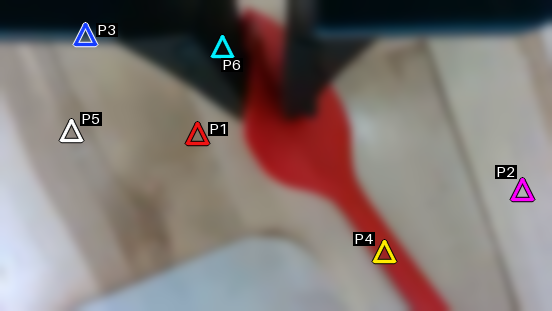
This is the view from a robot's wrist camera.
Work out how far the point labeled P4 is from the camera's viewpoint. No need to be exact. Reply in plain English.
The point labeled P4 has a depth from the camera of 82 mm.
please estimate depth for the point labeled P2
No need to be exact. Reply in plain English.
The depth of the point labeled P2 is 85 mm.
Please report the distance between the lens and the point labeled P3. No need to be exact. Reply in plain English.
From where the picture was taken, the point labeled P3 is about 38 mm away.
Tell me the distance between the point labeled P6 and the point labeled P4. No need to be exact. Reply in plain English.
Taking depth into account, the point labeled P6 and the point labeled P4 are 65 mm apart.
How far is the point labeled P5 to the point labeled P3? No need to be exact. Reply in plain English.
Measured in 3D, the distance from the point labeled P5 to the point labeled P3 is 60 mm.
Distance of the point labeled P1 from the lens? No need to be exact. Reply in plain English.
The distance from the camera to the point labeled P1 is 88 mm.
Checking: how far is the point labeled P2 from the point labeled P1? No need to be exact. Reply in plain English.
From the point labeled P2 to the point labeled P1 it is 91 mm.
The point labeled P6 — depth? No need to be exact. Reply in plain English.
The z-distance from the camera to the point labeled P6 is 76 mm.
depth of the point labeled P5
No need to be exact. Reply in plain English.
The point labeled P5 sits 88 mm from the camera.
